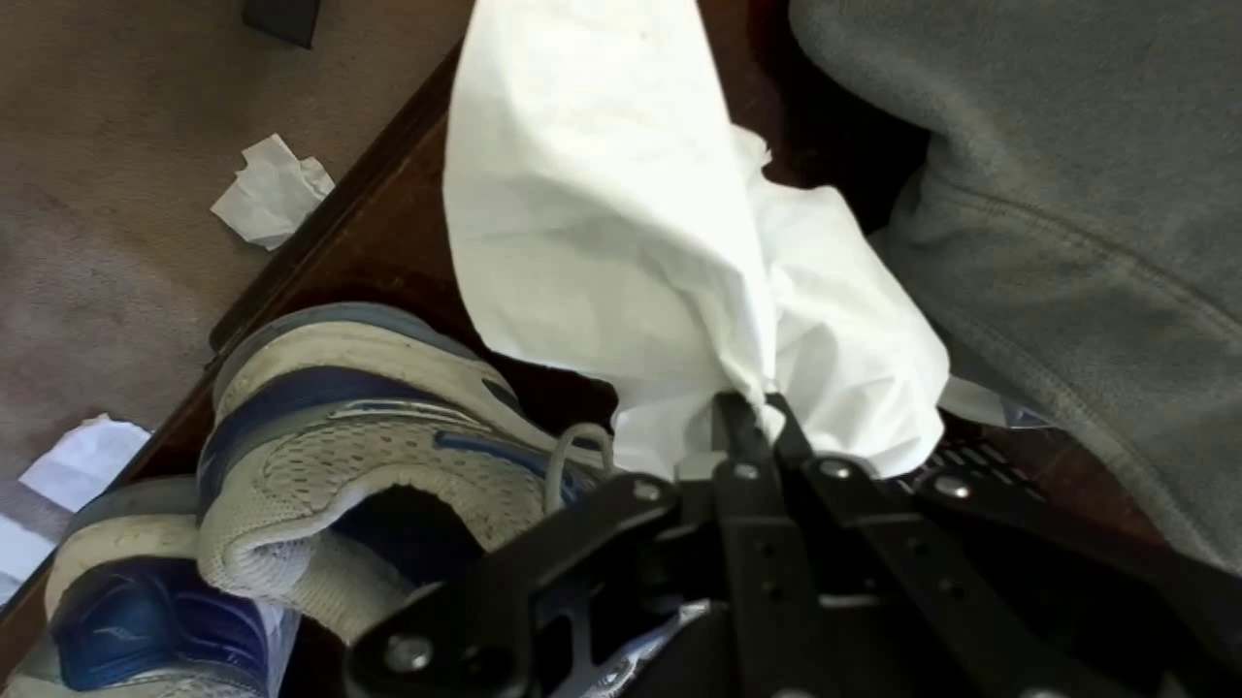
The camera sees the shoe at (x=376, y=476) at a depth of 210 mm.
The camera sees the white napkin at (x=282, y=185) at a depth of 1014 mm.
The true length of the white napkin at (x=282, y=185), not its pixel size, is 141 mm.
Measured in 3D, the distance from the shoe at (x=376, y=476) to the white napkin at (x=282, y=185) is 947 mm.
